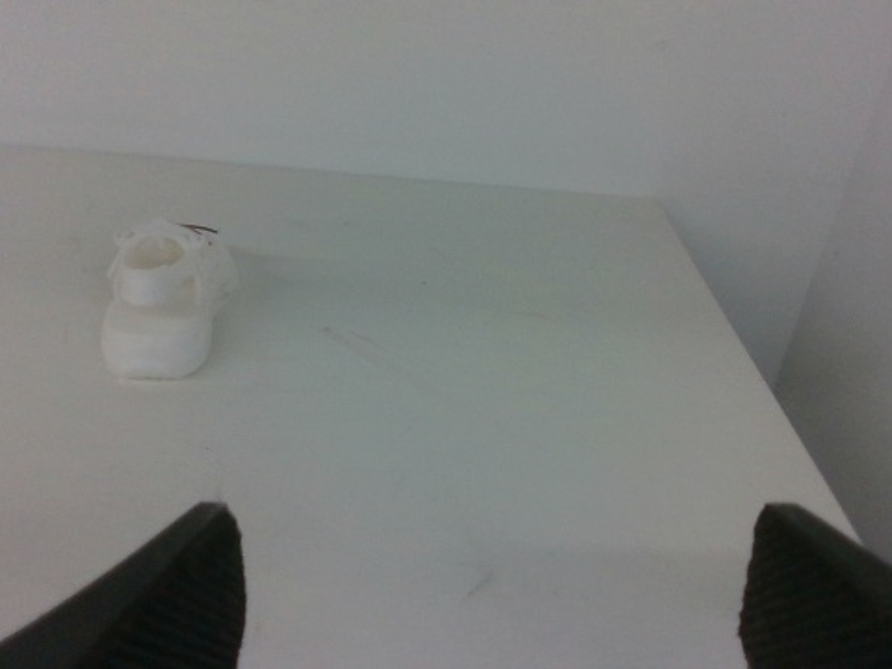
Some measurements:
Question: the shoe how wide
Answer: 52 mm

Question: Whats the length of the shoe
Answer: 76 mm

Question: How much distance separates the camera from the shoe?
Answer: 411 mm

